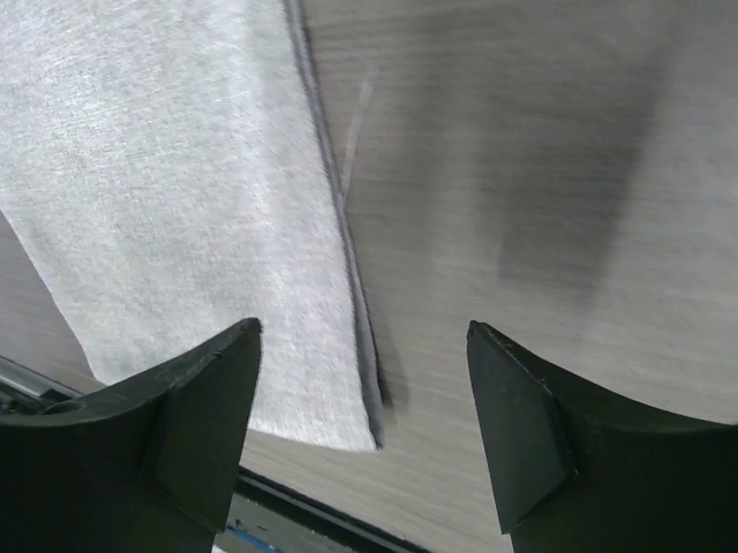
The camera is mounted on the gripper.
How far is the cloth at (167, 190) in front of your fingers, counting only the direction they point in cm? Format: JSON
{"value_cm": 9.6}
